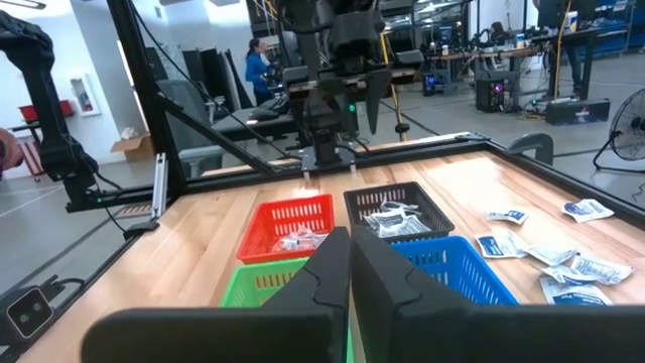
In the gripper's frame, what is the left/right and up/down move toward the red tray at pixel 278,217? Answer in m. To line the gripper up with the red tray at pixel 278,217 in its own frame, it should move 0.074 meters left and 0.165 meters down.
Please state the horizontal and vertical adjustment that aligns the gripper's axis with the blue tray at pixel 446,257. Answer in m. To line the gripper up with the blue tray at pixel 446,257 in its own frame, it should move 0.118 meters right and 0.132 meters down.
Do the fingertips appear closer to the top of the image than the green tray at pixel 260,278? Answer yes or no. Yes.
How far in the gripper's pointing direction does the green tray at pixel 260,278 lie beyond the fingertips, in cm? I'd say 18.7 centimeters.
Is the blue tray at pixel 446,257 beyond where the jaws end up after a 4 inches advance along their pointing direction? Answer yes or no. yes
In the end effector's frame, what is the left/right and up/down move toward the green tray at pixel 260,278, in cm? The sideways and vertical offset from the gripper's axis to the green tray at pixel 260,278 is 7.3 centimeters left and 15.7 centimeters down.
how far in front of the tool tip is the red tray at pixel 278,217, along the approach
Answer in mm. 346 millimeters ahead.
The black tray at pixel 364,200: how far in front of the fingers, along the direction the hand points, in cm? 35.3 centimeters forward.
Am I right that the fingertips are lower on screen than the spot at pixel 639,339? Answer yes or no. No.
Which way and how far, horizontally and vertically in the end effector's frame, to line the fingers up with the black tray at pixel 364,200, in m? To line the gripper up with the black tray at pixel 364,200 in its own frame, it should move 0.054 meters right and 0.140 meters down.
